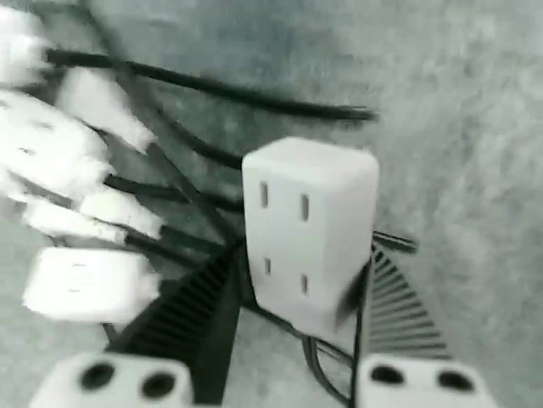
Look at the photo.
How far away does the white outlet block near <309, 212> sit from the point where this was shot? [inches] It's 4.0 inches away.
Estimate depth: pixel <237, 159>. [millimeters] Pixel <237, 159> sits about 161 millimeters away.
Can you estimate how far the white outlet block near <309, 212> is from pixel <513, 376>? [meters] Roughly 0.143 meters in a straight line.
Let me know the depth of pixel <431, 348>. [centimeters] It's 8.5 centimeters away.
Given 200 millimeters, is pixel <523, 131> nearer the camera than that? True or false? true
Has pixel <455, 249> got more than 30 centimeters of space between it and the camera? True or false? false
